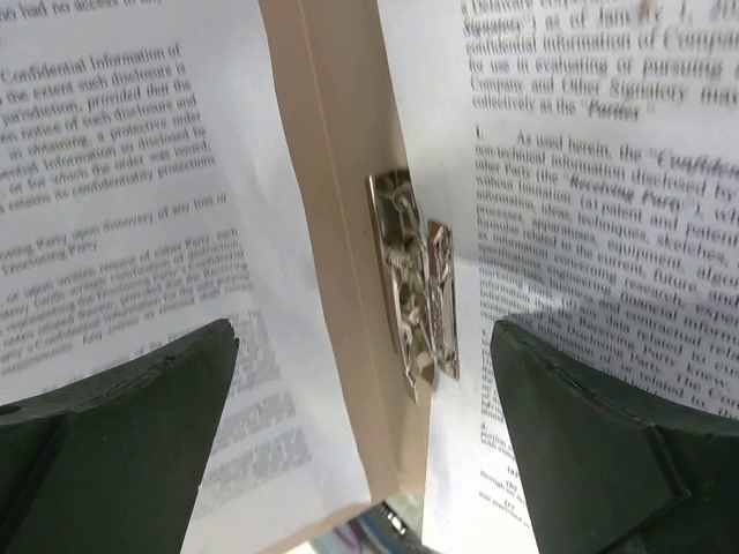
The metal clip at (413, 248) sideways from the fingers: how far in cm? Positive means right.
+1.8
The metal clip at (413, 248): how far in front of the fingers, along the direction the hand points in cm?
3.0
